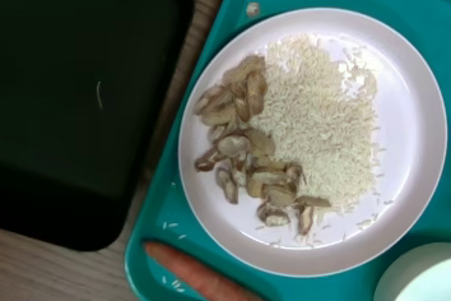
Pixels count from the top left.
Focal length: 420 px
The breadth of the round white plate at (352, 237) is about 0.187 metres.
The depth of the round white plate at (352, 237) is 0.321 metres.
